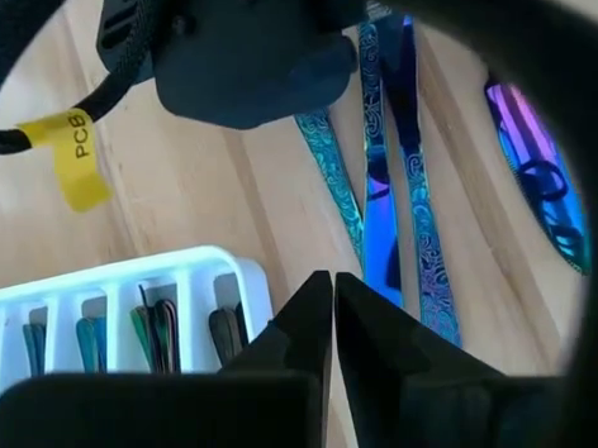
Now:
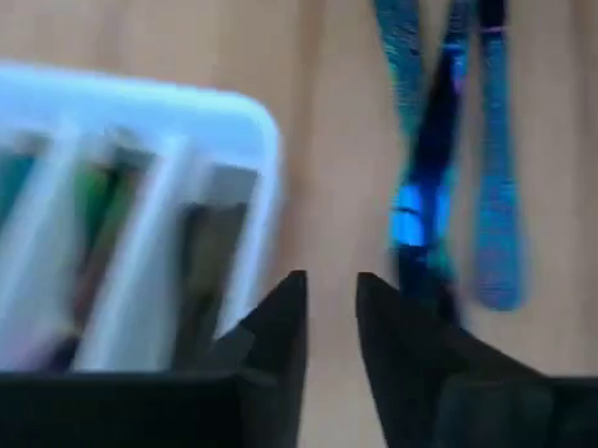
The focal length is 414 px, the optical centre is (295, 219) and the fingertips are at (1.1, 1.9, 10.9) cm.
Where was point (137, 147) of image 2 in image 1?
[163, 284]
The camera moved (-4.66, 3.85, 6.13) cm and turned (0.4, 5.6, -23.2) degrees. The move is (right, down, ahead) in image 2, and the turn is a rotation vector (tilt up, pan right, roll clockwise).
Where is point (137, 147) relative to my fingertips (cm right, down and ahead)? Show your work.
Same point in image 1: (163, 284)
Lens distortion: small
Corrected for the turn = (163, 284) rotated by (-0.4, -5.6, 23.2) degrees = (101, 222)
Shift in y = 222 - 147 = 75 px
Pixels from centre = 222 - 219 = 3 px
Depth = (focal length · move down - pixels from centre · move ahead) / shift = (414 · 3.85 - 3 · 6.13) / 75 = (1593.9 - 18.39) / 75 = 1575.51 / 75 = 21.0 cm
Right of the camera = (x - centre x) · depth / focal length = (137 - 295) · 21.0 / 414 = -8.0 cm
Down from the camera = (y - centre y) · depth / focal length = (147 - 219) · 21.0 / 414 = -3.7 cm
Offset = (right, down, depth) - fingertips = (-8.0, -3.7, 21.0) - (1.1, 1.9, 10.9) = (-9.1, -5.6, 10.1) cm
Between the fingers? no
